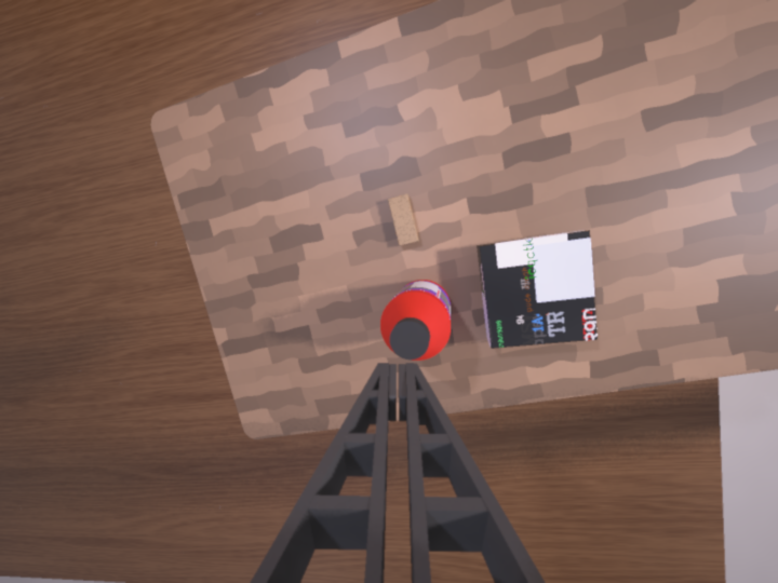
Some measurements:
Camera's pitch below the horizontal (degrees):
77
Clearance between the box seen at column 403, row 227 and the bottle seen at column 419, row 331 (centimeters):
4
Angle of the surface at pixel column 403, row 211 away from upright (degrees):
89
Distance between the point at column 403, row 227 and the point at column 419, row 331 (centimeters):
15
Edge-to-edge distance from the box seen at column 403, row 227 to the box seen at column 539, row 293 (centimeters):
6
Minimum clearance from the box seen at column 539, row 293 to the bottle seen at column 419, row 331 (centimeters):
3
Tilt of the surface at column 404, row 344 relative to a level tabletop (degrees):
0
